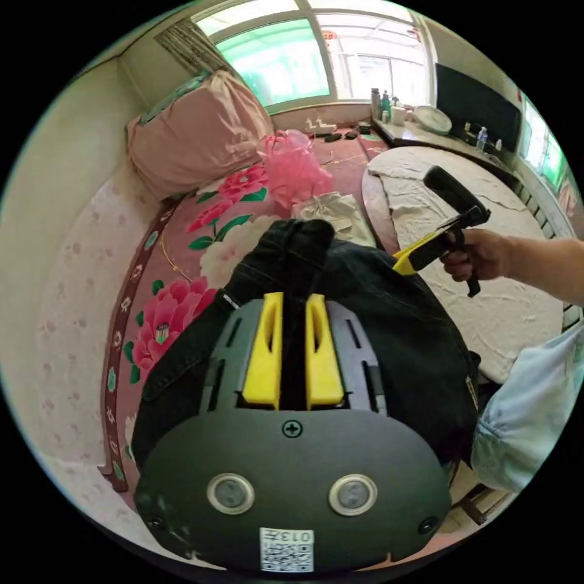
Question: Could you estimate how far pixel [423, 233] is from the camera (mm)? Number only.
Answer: 425

